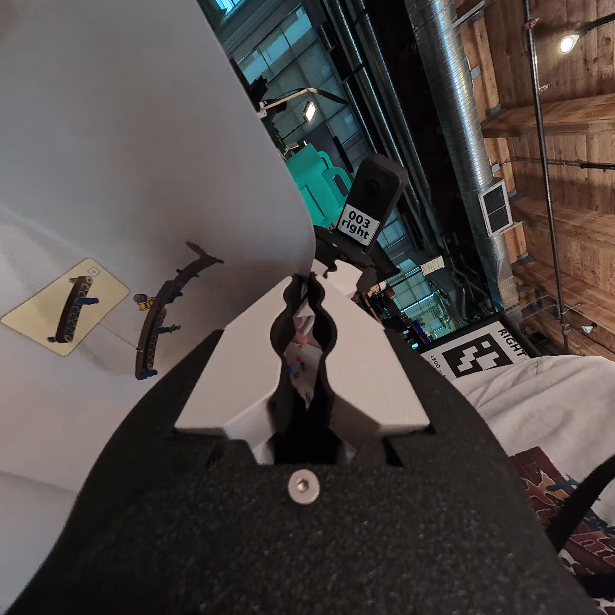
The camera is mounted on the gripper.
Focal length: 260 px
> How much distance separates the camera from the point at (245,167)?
roughly 11.2cm
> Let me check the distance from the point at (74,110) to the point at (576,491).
roughly 55.5cm
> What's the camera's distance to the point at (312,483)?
roughly 5.1cm
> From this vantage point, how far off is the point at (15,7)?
roughly 8.5cm
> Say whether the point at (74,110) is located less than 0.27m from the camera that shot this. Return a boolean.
true
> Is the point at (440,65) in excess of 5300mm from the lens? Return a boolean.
false
